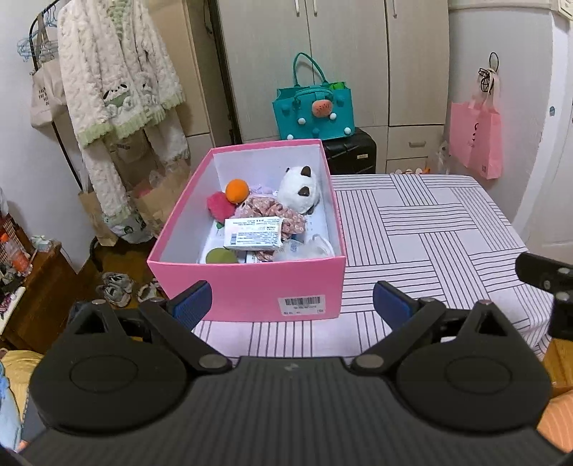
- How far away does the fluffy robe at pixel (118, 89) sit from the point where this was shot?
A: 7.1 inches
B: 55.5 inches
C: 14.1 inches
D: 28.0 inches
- D
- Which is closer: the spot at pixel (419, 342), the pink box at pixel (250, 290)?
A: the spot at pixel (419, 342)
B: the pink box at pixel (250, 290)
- A
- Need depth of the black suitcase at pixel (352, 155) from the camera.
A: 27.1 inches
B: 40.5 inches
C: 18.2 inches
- B
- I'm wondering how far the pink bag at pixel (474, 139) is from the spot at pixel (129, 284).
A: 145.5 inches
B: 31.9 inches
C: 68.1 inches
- C
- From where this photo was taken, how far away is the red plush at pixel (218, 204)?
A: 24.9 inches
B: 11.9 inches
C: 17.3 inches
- C
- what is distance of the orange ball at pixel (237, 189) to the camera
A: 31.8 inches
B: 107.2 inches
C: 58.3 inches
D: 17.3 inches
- D
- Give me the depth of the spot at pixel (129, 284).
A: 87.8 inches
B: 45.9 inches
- B
